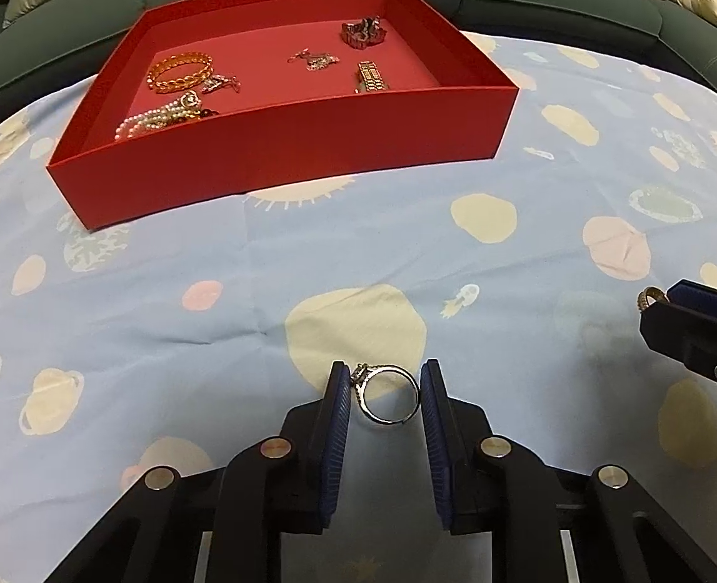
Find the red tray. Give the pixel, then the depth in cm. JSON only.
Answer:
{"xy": [285, 152], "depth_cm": 17.2}

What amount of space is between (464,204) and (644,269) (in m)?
0.108

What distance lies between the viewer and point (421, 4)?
0.236 m

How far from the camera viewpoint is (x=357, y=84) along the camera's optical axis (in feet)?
0.804

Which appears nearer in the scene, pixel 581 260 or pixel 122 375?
pixel 122 375

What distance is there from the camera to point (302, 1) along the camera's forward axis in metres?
0.286

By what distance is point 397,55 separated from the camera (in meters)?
0.272

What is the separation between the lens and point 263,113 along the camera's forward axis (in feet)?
0.490

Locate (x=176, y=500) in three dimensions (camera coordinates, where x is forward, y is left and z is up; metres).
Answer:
(0.066, 0.038, -0.043)

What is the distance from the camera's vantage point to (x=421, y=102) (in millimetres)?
162

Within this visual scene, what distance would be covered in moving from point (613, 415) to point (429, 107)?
0.529ft

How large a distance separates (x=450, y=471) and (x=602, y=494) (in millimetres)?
33

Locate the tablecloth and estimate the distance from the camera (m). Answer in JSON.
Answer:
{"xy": [236, 283], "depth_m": 0.161}

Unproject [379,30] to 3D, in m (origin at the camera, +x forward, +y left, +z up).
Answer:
(0.270, -0.013, 0.217)

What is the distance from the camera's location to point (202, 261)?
0.167 m

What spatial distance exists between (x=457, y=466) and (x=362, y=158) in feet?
0.504

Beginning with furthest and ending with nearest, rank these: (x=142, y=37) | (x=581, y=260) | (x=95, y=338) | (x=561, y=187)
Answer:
(x=142, y=37) > (x=561, y=187) > (x=581, y=260) > (x=95, y=338)

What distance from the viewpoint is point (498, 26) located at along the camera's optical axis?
0.732m

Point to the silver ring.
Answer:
(386, 396)

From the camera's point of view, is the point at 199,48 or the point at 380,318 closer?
the point at 380,318
